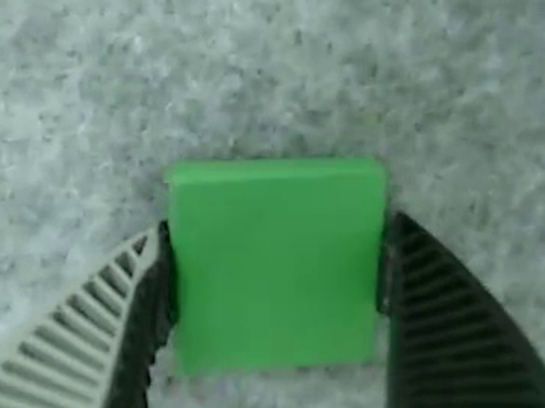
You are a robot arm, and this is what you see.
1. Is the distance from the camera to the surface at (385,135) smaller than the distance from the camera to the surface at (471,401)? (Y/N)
N.
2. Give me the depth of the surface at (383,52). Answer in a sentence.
Seen from the camera, the surface at (383,52) lies at a depth of 13 centimetres.
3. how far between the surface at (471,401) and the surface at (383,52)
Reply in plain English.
Straight-line distance, the surface at (471,401) to the surface at (383,52): 7 centimetres.
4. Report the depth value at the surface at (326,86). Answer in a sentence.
Seen from the camera, the surface at (326,86) lies at a depth of 13 centimetres.
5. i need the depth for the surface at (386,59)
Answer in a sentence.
The picture puts the surface at (386,59) at a depth of 13 centimetres.
